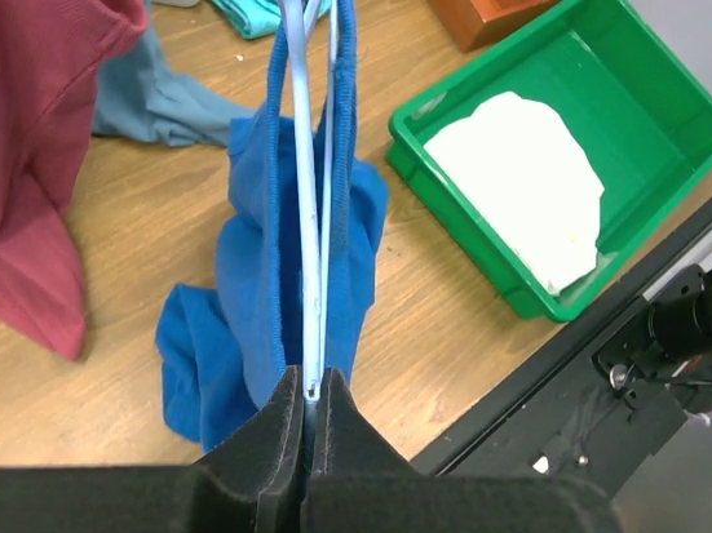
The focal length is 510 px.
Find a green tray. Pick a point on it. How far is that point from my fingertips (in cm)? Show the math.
Where the fingertips would meet: at (317, 379), depth: about 14.9 cm
Green tray: at (653, 132), depth: about 62.5 cm
Ahead = object depth - fingertip depth = 62.5 - 14.9 = 47.6 cm
Right of the fingertips: about 39.8 cm
Down from the fingertips: about -24.8 cm
Distance = sqrt(ahead^2 + right^2 + down^2) = sqrt(47.6^2 + 39.8^2 + (-24.8)^2) = 66.8 cm
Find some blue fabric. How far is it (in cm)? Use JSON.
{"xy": [208, 321], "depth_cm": 39.1}
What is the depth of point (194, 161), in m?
0.457
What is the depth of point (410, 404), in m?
0.453
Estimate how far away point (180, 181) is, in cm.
44.9
